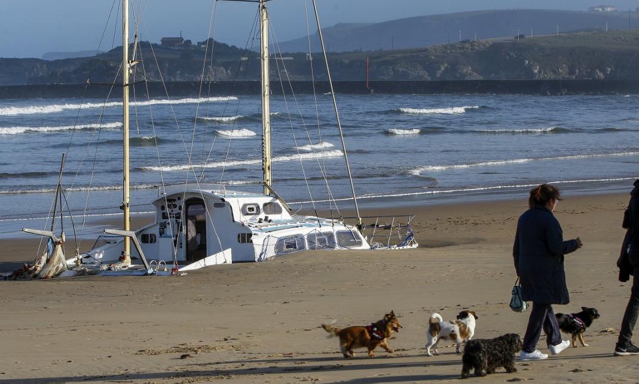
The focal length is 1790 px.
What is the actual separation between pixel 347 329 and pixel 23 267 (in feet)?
64.0

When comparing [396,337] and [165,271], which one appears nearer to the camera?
[396,337]

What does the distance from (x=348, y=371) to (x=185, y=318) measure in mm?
7294

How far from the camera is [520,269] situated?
603 inches

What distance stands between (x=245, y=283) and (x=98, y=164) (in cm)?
5082

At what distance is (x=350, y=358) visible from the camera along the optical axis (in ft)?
55.6

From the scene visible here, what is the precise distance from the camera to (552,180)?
67159 millimetres

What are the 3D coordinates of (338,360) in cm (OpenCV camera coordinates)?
(18, 159, 1685)

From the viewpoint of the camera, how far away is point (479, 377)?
1463 cm

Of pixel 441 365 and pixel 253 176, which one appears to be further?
pixel 253 176

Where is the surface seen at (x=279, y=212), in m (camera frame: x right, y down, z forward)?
(-0.86, 0.43, 38.50)

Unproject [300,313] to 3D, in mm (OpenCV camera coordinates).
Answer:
(-244, 1553, 22881)

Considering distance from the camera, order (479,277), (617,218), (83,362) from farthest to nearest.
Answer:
1. (617,218)
2. (479,277)
3. (83,362)

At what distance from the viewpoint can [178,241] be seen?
37.1m

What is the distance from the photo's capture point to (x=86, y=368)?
17.2 m

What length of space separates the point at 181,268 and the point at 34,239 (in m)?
11.7

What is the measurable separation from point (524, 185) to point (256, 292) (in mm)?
37289

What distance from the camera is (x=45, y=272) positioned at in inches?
1349

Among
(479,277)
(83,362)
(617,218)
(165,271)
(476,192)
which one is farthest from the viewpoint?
(476,192)

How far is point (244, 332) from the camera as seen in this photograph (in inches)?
806

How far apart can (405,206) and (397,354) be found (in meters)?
37.4

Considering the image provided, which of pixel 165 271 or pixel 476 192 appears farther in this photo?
pixel 476 192

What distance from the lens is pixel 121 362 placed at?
17699mm
